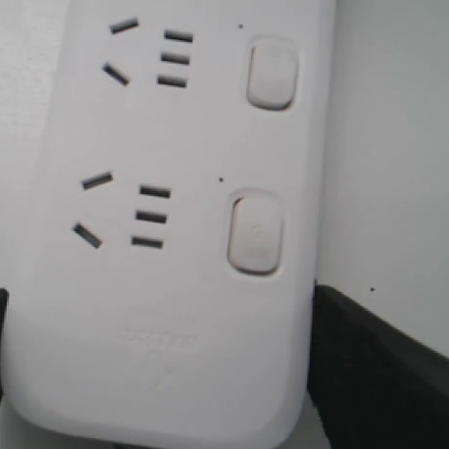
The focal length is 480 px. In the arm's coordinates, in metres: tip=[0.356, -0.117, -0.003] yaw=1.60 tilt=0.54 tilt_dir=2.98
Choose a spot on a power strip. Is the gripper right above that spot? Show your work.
Power strip: pixel (159, 321)
Spot straight below the gripper: (160, 342)
Error right in the image ≈ -0.003 m
Error up in the image ≈ 0.006 m
Image right, in the arm's axes = (cos(yaw), sin(yaw)) = (cos(1.60), sin(1.60)) = (-0.029, 1.000)
Image up, in the arm's axes = (-sin(yaw), cos(yaw)) = (-1.000, -0.029)
Move = error right × image right + error up × image up = -0.003 × (-0.029, 1.000) + 0.006 × (-1.000, -0.029) = (-0.006, -0.003) m
Goal = tip + move = (0.356, -0.117) + (-0.006, -0.003) = (0.350, -0.120) m
Length of the move = √((-0.006)² + (-0.003)²) = 0.007 m
Lined up (within 0.02 m)? 0.007 < 0.02, so yes
